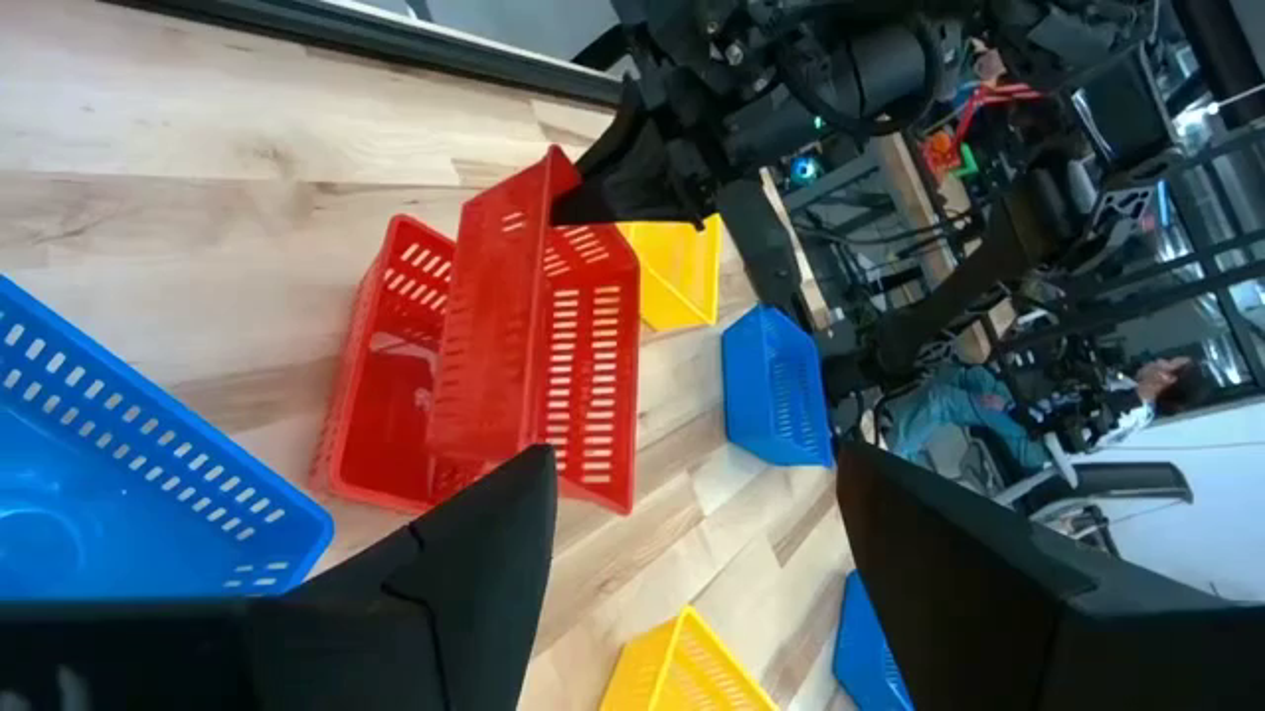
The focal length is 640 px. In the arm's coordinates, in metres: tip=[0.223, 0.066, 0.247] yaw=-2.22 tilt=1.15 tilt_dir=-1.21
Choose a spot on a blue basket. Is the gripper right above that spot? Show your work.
Blue basket: pixel (147, 514)
Where the gripper would land: (172, 624)
Gap right in the picture ≈ -0.022 m
Gap up in the picture ≈ 0.039 m
Picture right, in the arm's axes = (cos(yaw), sin(yaw)) = (cos(-2.22), sin(-2.22)) = (-0.605, -0.797)
Picture up, in the arm's axes = (-sin(yaw), cos(yaw)) = (0.797, -0.605)
Move = gap right × picture right + gap up × picture up = -0.022 × (-0.605, -0.797) + 0.039 × (0.797, -0.605) = (0.044, -0.006) m
Target = tip + move = (0.223, 0.066) + (0.044, -0.006) = (0.267, 0.060) m
Length of the move = √(0.044² + (-0.006)²) = 0.044 m
Lined up (within 0.02 m)? 0.044 ≥ 0.02, so no
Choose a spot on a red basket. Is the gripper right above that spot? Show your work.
Red basket: pixel (503, 374)
Where the gripper would land: (172, 624)
Gap right in the picture ≈ 0.046 m
Gap up in the picture ≈ 0.085 m
Picture right, in the arm's axes = (cos(yaw), sin(yaw)) = (cos(-2.22), sin(-2.22)) = (-0.605, -0.797)
Picture up, in the arm's axes = (-sin(yaw), cos(yaw)) = (0.797, -0.605)
Move = gap right × picture right + gap up × picture up = 0.046 × (-0.605, -0.797) + 0.085 × (0.797, -0.605) = (0.040, -0.088) m
Target = tip + move = (0.223, 0.066) + (0.040, -0.088) = (0.263, -0.022) m
Length of the move = √(0.040² + (-0.088)²) = 0.097 m
Lined up (within 0.02 m)? 0.097 ≥ 0.02, so no
